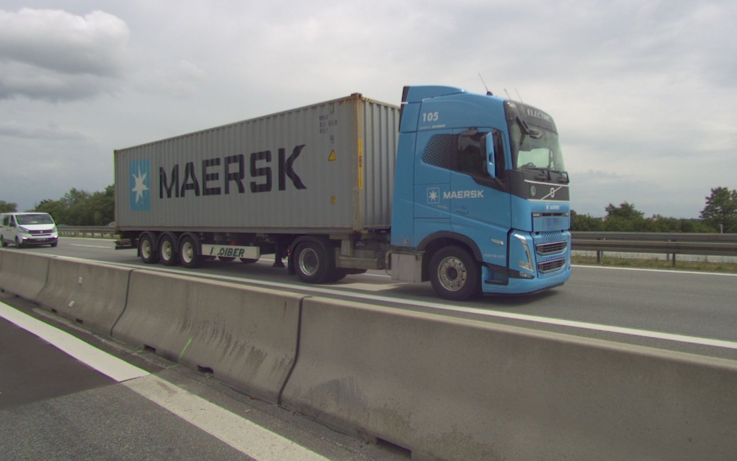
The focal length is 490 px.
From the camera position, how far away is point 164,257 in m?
15.9

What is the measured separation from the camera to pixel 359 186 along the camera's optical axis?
10.1m

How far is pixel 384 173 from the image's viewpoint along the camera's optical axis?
33.0 ft

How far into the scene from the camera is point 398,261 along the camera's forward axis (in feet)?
31.2

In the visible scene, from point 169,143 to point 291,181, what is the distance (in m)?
6.03

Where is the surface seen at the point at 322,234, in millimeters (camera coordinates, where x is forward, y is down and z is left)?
(10840, 78, 1017)

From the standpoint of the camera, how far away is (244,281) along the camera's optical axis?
11.6m

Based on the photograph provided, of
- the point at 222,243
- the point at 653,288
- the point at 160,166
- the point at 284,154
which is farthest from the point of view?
the point at 160,166

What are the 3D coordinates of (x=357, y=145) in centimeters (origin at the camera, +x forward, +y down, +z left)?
(1021, -172, 23)

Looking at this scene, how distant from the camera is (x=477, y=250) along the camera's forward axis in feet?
33.5

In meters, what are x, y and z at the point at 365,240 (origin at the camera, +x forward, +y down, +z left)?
(10.47, 0.21, 0.06)

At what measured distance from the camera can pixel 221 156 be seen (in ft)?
44.0

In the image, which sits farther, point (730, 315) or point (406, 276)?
point (406, 276)

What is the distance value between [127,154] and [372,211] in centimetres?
1173

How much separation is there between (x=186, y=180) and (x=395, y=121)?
7.95 meters

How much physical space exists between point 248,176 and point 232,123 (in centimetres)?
150

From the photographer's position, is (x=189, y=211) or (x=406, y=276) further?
(x=189, y=211)

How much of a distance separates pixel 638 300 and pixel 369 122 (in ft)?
19.2

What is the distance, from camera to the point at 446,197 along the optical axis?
9421 millimetres

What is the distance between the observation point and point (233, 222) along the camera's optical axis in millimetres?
13137

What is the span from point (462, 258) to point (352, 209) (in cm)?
246

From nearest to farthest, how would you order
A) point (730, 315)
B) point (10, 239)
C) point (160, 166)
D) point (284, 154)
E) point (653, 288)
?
1. point (730, 315)
2. point (653, 288)
3. point (284, 154)
4. point (160, 166)
5. point (10, 239)

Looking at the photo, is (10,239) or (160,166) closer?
(160,166)
